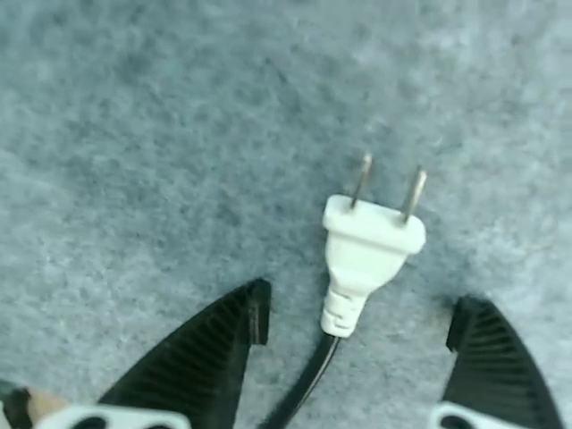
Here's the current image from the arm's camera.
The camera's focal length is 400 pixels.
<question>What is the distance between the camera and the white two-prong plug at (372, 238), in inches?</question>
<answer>The camera is 4.0 inches from the white two-prong plug at (372, 238).</answer>
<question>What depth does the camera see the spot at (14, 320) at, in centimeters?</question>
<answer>Close to 11.8 centimeters.</answer>
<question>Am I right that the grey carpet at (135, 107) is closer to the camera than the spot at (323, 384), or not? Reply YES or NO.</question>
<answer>YES.</answer>
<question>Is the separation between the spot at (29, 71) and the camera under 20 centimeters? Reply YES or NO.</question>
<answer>YES.</answer>
